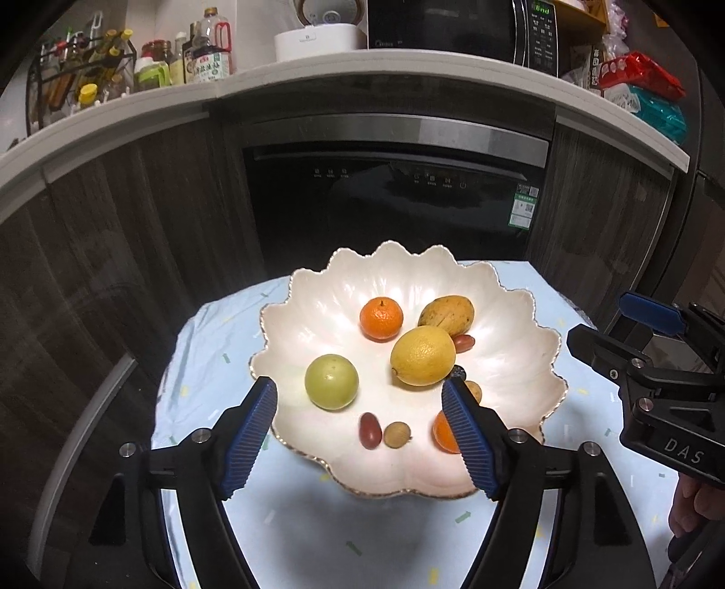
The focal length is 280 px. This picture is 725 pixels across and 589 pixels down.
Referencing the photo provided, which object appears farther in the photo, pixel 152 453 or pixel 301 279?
pixel 301 279

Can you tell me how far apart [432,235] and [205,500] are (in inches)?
21.01

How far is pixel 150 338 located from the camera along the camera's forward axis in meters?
0.403

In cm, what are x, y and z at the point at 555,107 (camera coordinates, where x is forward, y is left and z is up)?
(27.5, -32.0, 32.7)

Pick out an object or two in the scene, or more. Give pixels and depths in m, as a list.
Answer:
- black built-in appliance (389, 199): 0.491 m
- green round fruit (331, 382): 0.220 m
- pale blue cloth (316, 520): 0.170 m
- white scalloped bowl (295, 290): 0.285 m
- lemon (422, 356): 0.231 m
- mango (447, 314): 0.287 m

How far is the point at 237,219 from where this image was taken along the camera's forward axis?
1.947ft

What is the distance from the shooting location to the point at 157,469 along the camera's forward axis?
0.057m

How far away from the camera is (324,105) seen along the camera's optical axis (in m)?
0.395

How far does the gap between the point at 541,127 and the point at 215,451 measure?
1.773ft

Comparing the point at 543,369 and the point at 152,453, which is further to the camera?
the point at 543,369

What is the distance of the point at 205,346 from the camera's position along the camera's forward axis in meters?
0.296

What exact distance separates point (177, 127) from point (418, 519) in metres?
0.644

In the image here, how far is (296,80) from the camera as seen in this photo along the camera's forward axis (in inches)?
14.27

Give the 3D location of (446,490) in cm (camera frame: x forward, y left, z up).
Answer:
(14.1, -5.4, -11.4)

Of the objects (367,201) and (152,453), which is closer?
(152,453)

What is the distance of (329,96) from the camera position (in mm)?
380

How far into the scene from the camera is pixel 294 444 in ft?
0.542

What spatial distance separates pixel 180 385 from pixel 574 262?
0.689 meters
